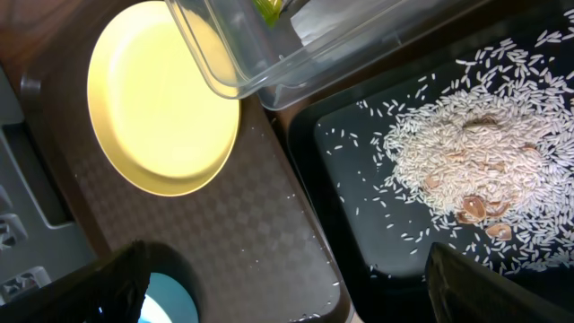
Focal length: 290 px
Q: What's the z-distance of the spot at pixel x=375, y=46 from the camera (mm)? Use a full sentence.
A: The camera sees the spot at pixel x=375, y=46 at a depth of 219 millimeters.
Q: How far is the spot at pixel x=83, y=175 located from the spot at pixel x=152, y=112 (mm)? Use a full sentence.
A: distance from the spot at pixel x=83, y=175 to the spot at pixel x=152, y=112 is roughly 147 millimeters
Q: How far off is the spot at pixel x=255, y=155 from whoever took this picture (mm)? Use a full sentence.
A: The spot at pixel x=255, y=155 is at a depth of 276 millimeters.
Q: Depth to the spot at pixel x=216, y=39, please. (Unit: mm) Use a full sentence.
A: From where the picture was taken, the spot at pixel x=216, y=39 is about 251 millimeters away.
Q: Taking depth into account, what's the distance between the spot at pixel x=216, y=39 and the spot at pixel x=255, y=155 (mm)? Use a full sentence.
A: In the real scene, the spot at pixel x=216, y=39 and the spot at pixel x=255, y=155 are separated by 108 millimeters, point to point.
